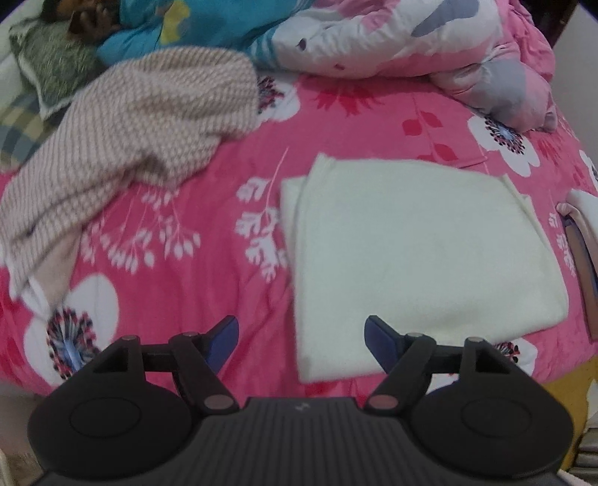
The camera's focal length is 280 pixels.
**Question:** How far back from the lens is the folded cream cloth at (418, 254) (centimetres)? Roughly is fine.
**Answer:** Depth: 31 cm.

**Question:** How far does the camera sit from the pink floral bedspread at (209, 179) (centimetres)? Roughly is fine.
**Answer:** Roughly 36 cm.

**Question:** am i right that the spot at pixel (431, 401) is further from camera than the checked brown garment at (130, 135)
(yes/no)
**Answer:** no

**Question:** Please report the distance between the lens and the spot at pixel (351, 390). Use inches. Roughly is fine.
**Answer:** Its depth is about 11 in.

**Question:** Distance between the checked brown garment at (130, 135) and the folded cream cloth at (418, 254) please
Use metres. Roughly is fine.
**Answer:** That's roughly 0.41 m.

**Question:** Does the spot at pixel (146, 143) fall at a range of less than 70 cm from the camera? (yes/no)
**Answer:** yes

